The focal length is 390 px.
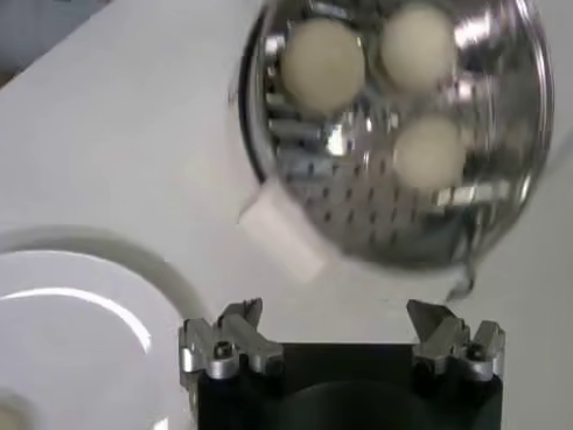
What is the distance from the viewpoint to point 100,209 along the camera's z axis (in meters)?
0.45

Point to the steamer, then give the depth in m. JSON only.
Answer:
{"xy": [498, 199], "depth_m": 0.392}

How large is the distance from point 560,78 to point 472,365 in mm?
688

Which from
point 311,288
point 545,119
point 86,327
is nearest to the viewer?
point 545,119

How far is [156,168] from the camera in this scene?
0.46m

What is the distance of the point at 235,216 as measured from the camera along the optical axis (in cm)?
49.2

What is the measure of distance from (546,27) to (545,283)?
1.376ft

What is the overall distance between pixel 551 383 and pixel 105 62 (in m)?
0.73

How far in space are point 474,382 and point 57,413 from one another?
48.0 cm

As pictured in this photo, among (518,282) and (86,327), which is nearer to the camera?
(86,327)

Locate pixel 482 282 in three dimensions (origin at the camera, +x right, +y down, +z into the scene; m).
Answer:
(0.315, 0.108, 0.595)

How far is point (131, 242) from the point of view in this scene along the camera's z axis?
1.517 ft

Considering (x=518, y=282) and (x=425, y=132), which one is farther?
(x=518, y=282)

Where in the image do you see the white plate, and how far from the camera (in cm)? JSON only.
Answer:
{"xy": [46, 321], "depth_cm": 44.0}

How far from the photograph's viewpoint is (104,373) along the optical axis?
0.46 m

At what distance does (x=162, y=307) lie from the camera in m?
0.46

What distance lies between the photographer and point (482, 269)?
0.60m

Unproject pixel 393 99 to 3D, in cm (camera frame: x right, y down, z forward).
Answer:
(10.6, -11.3, 37.3)

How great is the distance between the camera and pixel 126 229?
460mm
